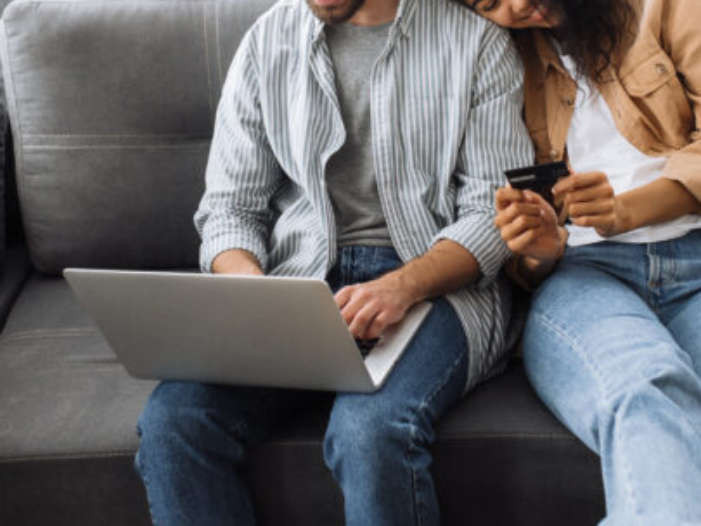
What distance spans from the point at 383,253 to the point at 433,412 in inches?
11.9

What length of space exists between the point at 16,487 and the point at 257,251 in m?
0.44

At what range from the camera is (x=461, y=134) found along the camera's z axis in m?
1.82

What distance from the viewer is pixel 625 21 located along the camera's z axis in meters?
1.82

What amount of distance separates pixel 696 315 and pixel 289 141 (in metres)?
0.62

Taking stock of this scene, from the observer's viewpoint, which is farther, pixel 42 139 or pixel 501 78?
pixel 42 139

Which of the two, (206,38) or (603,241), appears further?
(206,38)

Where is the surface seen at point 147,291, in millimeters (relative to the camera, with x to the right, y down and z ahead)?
(-226, 32, 1553)

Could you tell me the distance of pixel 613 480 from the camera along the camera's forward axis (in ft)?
4.47

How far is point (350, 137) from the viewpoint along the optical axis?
189 centimetres

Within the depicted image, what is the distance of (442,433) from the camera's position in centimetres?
165

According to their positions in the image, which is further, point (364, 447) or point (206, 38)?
point (206, 38)

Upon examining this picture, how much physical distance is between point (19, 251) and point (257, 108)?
705mm

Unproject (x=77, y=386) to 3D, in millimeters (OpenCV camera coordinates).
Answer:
(-373, 170, 1906)

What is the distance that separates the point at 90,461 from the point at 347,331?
0.46 metres

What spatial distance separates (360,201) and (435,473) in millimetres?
425

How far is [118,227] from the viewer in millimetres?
2211

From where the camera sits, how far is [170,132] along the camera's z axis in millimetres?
2156

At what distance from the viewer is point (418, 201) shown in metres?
1.84

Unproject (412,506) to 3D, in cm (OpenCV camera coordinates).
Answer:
(7, 28, 158)

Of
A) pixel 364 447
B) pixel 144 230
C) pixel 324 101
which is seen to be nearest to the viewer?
pixel 364 447

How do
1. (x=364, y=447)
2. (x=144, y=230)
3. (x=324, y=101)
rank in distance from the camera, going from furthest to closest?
(x=144, y=230) → (x=324, y=101) → (x=364, y=447)

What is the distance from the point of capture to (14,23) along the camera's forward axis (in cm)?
222
